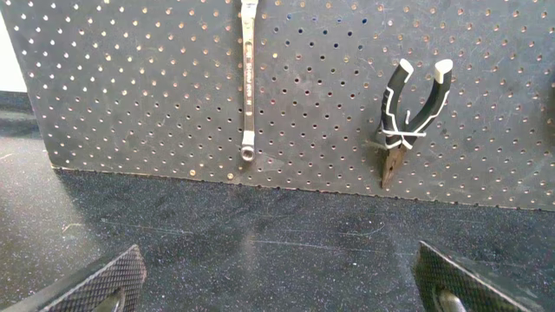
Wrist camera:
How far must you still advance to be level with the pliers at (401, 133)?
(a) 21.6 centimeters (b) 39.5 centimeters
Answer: a
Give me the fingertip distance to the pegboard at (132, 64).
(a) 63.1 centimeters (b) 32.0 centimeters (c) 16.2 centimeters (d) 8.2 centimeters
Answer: b
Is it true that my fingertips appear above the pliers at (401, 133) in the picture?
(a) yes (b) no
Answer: b
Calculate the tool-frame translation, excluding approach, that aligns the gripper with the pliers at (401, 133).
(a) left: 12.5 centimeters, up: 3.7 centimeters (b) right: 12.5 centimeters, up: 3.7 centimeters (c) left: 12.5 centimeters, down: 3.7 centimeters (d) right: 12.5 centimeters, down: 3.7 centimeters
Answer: d
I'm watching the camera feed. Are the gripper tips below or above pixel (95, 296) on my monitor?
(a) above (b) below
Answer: a
